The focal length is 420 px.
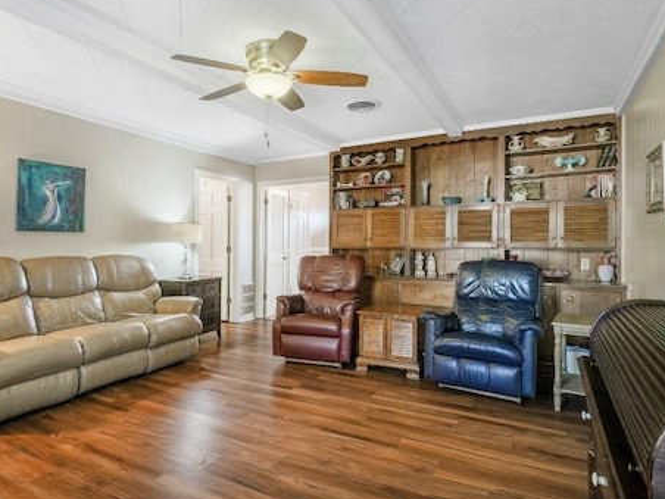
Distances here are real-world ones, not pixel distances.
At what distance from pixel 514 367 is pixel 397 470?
4.96 feet

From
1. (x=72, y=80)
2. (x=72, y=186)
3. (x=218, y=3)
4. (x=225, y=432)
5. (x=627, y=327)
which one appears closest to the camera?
(x=627, y=327)

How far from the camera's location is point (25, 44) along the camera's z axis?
2735 millimetres

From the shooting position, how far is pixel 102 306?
3.88m

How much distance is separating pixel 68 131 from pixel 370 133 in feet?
10.6

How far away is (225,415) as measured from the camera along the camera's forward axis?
296 centimetres

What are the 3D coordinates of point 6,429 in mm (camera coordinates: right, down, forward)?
(-2141, 1179, 2608)

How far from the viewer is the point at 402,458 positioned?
2.48 m

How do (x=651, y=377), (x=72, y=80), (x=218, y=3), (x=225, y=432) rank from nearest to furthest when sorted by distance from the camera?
(x=651, y=377) < (x=218, y=3) < (x=225, y=432) < (x=72, y=80)

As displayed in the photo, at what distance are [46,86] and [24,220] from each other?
3.93 feet

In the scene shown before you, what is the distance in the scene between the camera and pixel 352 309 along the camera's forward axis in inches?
167

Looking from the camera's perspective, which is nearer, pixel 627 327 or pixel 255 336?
pixel 627 327

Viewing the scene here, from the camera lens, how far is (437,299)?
478 centimetres

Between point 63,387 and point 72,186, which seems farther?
point 72,186

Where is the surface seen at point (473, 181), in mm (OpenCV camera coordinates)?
(1563, -771, 4905)

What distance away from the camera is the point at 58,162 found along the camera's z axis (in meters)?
3.78

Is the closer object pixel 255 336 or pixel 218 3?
pixel 218 3

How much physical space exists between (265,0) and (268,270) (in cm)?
476

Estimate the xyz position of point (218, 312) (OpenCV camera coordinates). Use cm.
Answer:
(-144, 79, 517)

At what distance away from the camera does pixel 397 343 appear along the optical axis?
4.08 meters

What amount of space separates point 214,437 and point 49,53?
2.96 m

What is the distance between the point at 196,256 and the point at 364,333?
2.61 metres

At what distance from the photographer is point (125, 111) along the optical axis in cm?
405
